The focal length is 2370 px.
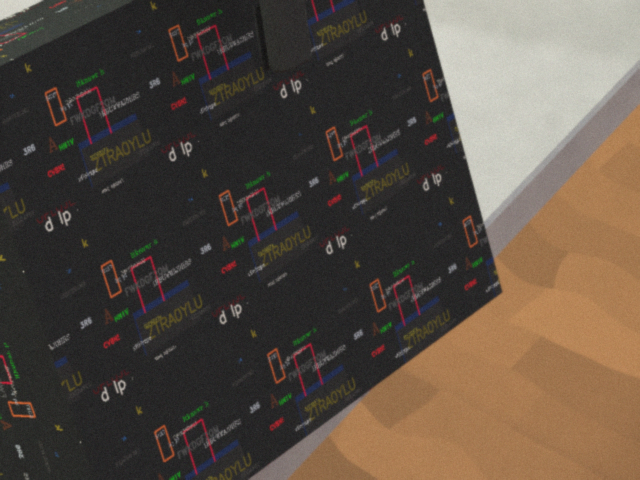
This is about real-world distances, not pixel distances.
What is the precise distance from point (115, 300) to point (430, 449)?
99.2cm

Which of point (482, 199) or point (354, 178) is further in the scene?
point (482, 199)

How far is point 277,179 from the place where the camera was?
81.7 cm

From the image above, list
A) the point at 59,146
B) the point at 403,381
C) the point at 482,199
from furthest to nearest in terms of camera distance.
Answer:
the point at 403,381 → the point at 482,199 → the point at 59,146

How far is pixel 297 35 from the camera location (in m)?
0.77

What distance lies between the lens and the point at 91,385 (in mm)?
752

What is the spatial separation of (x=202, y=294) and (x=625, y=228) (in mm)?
1139

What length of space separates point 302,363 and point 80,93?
13.7 cm

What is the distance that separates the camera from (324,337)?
2.738ft

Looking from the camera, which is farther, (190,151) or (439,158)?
(439,158)

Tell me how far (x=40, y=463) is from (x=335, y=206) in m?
0.15

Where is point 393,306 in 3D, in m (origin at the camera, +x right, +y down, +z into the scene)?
(0.027, 0.024, 0.863)

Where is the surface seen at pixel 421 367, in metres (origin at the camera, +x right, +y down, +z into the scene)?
(0.076, 0.096, 1.787)

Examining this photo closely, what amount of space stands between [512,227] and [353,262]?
0.19 meters

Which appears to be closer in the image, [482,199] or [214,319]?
[214,319]

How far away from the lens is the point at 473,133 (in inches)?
40.62

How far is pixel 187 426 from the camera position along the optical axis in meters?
0.78

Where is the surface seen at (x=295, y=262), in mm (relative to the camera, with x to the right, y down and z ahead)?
(-9, 8, 824)

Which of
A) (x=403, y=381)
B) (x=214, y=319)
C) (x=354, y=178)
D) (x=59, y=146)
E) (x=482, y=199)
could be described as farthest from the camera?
(x=403, y=381)

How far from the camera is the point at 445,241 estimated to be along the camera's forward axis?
0.89 meters

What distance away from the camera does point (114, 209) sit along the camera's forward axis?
76.0 centimetres

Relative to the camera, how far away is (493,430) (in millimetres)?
1745

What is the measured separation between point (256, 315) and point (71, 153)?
0.10 m
